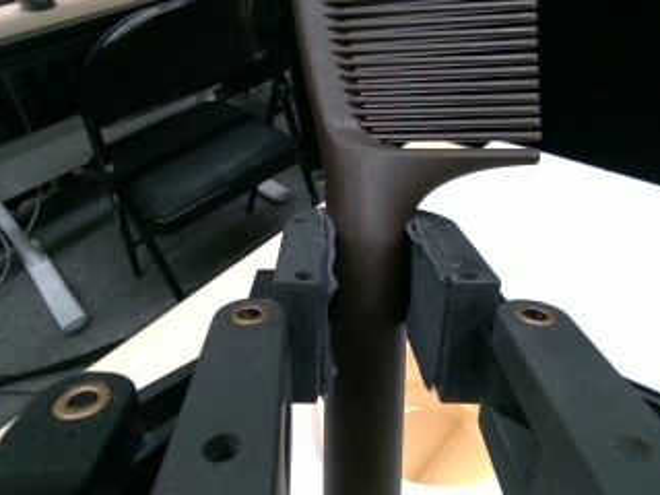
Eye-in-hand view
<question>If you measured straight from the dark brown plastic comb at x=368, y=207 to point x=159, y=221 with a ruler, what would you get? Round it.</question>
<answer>The distance is about 87 cm.</answer>
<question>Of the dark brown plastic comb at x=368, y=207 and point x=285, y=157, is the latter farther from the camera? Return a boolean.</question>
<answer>True</answer>
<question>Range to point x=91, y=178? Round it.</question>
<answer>About 186 cm from the camera.</answer>
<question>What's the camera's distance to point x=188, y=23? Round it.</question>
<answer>The depth is 74 cm.</answer>
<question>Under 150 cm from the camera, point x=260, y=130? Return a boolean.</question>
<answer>True</answer>
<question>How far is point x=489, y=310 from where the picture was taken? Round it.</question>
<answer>8 cm, roughly.</answer>
